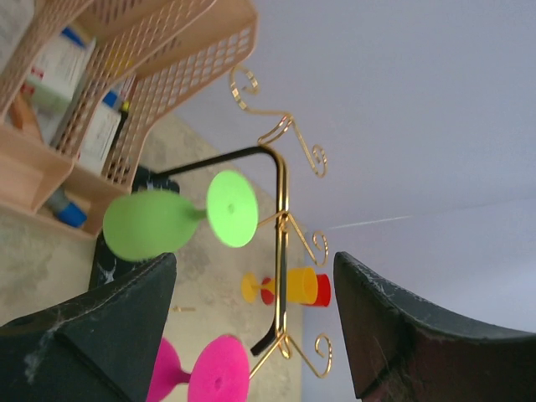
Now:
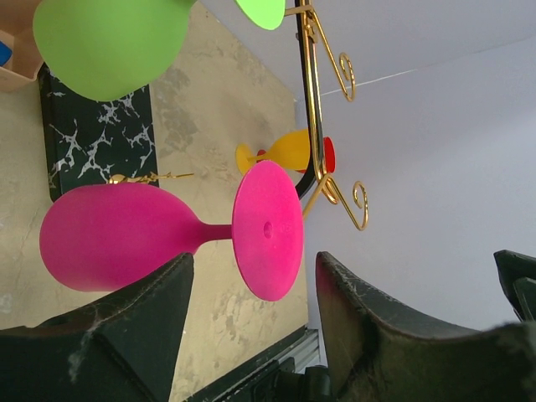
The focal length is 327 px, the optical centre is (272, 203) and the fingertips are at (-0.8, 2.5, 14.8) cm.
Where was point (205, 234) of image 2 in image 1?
[180, 377]
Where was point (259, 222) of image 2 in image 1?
[211, 377]
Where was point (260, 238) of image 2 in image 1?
[211, 390]
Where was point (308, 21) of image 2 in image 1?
[282, 220]
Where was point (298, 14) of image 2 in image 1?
[277, 217]
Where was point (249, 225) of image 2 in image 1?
[201, 381]
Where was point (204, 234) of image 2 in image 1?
[180, 377]
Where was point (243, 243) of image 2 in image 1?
[197, 393]
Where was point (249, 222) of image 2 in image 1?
[204, 376]
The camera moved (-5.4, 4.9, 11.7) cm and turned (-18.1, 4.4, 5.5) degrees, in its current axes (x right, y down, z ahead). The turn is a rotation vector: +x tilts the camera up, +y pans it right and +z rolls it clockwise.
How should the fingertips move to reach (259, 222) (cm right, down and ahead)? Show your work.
In image 1: (211, 377)
Lens distortion: small
With the camera's turn undone = (211, 377) rotated by (18.1, -4.4, -5.5) degrees = (203, 267)
Parallax in x = 203 - 259 = -56 px
Pixels from centre = 203 - 272 = -69 px
Depth = (focal length × move right - pixels from centre × move ahead) / parallax = (327 × (-5.4) - (-69) × 11.7) / (-56) = (-1765.8 - (-807.3)) / (-56) = -958.5 / (-56) = 17.1 cm
Right of the camera = (x - centre x) × depth / focal length = (259 - 272) × 17.1 / 327 = -0.7 cm
Down from the camera = (y - centre y) × depth / focal length = (222 - 203) × 17.1 / 327 = 1.0 cm
Offset = (right, down, depth) - fingertips = (-0.7, 1.0, 17.1) - (-0.8, 2.5, 14.8) = (0.1, -1.5, 2.3) cm
Between the fingers? no
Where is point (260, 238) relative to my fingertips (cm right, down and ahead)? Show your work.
In image 1: (211, 390)
Lens distortion: small
With the camera's turn undone = (211, 390) rotated by (18.1, -4.4, -5.5) degrees = (205, 278)
Parallax in x = 205 - 260 = -55 px
Pixels from centre = 205 - 272 = -67 px
Depth = (focal length × move right - pixels from centre × move ahead) / parallax = (327 × (-5.4) - (-67) × 11.7) / (-55) = (-1765.8 - (-783.9)) / (-55) = -981.9 / (-55) = 17.9 cm
Right of the camera = (x - centre x) × depth / focal length = (260 - 272) × 17.9 / 327 = -0.7 cm
Down from the camera = (y - centre y) × depth / focal length = (238 - 203) × 17.9 / 327 = 1.9 cm
Offset = (right, down, depth) - fingertips = (-0.7, 1.9, 17.9) - (-0.8, 2.5, 14.8) = (0.1, -0.6, 3.1) cm
Between the fingers? no
